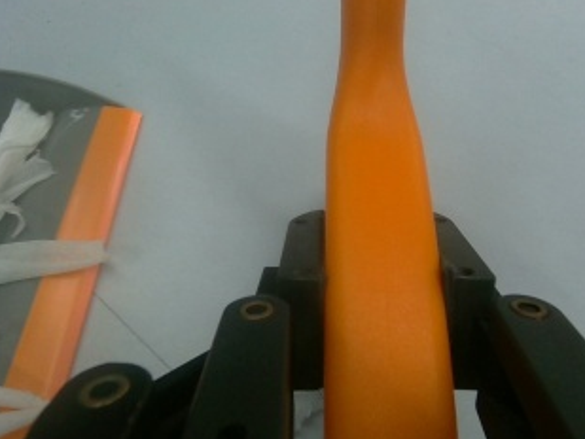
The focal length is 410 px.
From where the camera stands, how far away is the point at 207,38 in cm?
23.2

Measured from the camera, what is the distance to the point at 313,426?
0.11 metres

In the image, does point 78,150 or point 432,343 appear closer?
point 432,343

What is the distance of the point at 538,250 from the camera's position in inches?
5.96

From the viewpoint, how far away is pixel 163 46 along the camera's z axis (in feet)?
0.76

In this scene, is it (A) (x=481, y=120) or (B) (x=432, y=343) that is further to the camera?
(A) (x=481, y=120)

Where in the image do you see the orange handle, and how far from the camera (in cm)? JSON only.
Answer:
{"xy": [385, 279], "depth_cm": 7.8}

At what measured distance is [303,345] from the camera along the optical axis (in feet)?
0.26

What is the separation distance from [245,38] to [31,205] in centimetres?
13.4

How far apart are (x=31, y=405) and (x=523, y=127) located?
0.21 m

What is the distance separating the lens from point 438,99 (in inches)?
7.65

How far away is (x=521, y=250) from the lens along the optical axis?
15.2 centimetres

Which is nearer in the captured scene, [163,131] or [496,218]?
[496,218]

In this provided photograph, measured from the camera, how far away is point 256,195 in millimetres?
178

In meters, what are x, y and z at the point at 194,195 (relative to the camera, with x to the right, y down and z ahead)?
(-0.042, -0.010, 0.181)

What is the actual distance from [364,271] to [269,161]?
0.12 meters

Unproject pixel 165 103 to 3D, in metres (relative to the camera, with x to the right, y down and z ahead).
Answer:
(-0.062, -0.058, 0.211)

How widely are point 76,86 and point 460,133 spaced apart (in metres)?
0.19
